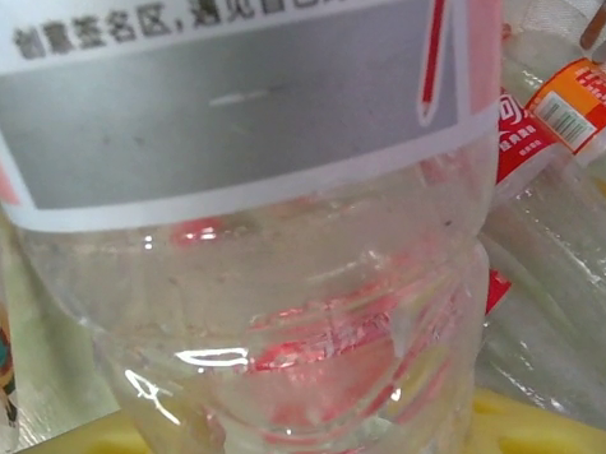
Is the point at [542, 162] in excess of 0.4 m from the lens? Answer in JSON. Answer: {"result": false}
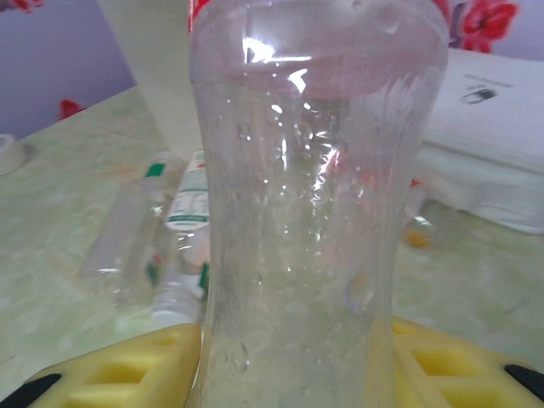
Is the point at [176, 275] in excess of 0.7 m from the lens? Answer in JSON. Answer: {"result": false}
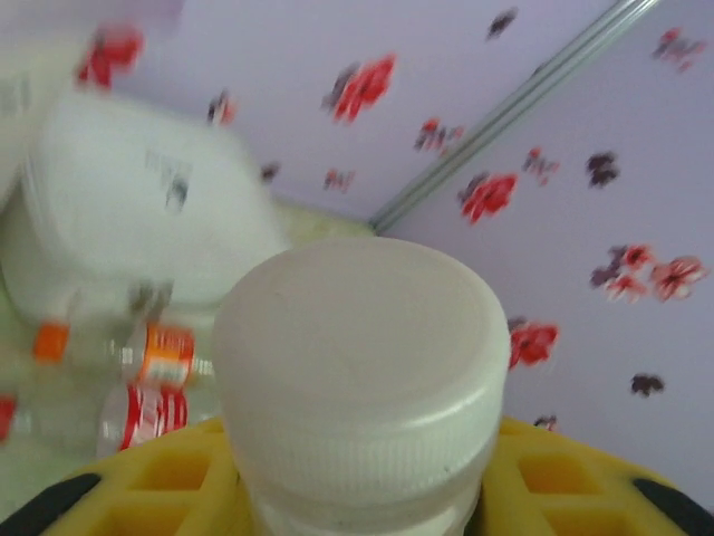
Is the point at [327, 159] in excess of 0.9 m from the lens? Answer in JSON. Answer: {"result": false}
